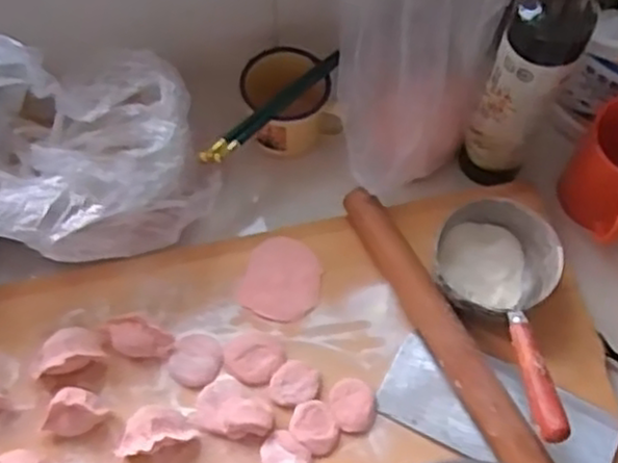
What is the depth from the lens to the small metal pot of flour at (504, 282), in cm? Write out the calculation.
Edge pixels: (533, 210), (540, 438)
True size across the line of sight ≈ 17.3 cm
Size in the image = √((540 - 533)² + (438 - 210)²) = 228 px
Focal length ≈ 750 px
Depth = focal length · true size / size in the image = 750 · 17.3 / 228 = 56.9 cm
